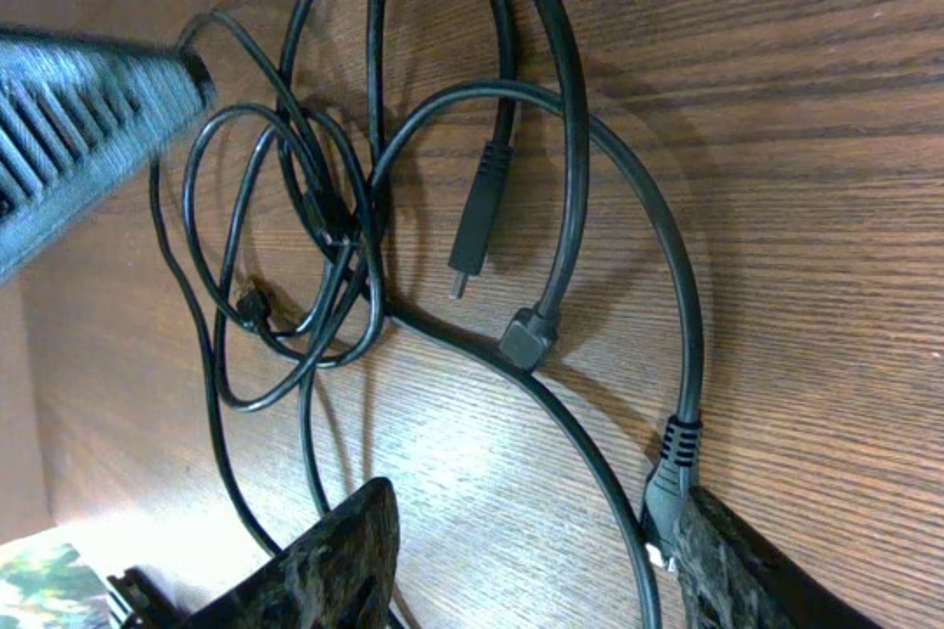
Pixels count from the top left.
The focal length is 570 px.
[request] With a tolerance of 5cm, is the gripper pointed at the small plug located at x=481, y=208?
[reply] yes
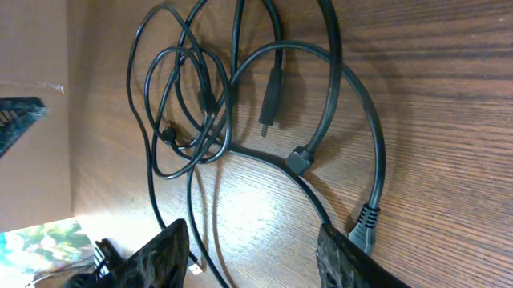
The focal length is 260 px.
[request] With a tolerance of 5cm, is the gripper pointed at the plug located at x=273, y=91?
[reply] yes
